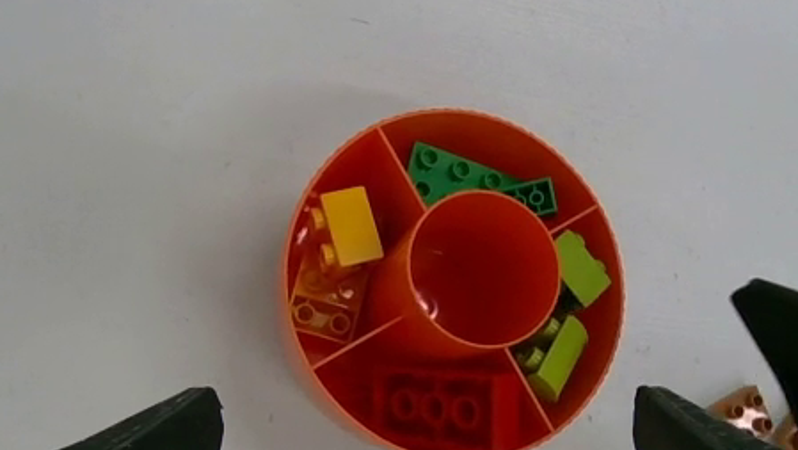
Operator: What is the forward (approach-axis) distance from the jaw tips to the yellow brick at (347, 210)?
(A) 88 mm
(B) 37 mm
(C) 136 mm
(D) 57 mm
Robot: C
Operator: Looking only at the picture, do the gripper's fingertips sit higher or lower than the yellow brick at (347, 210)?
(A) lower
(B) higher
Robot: A
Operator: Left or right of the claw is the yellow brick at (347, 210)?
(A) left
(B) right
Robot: A
